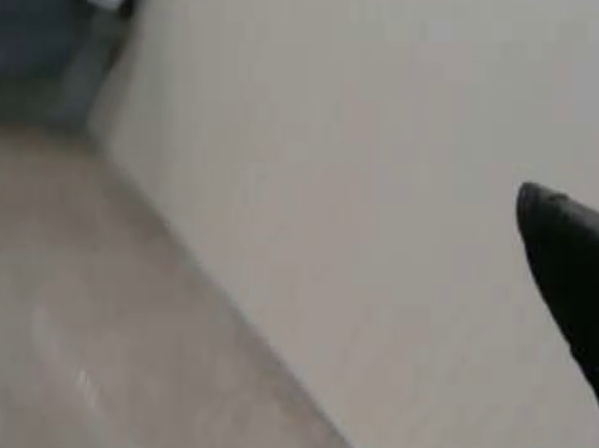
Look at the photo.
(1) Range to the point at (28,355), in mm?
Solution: 692 mm
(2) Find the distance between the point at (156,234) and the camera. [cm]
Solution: 113.0 cm
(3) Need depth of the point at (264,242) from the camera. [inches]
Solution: 43.3 in
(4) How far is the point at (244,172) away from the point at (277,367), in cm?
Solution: 26.6 cm
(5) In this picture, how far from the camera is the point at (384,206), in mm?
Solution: 1017 mm
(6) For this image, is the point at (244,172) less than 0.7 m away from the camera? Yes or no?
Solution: no
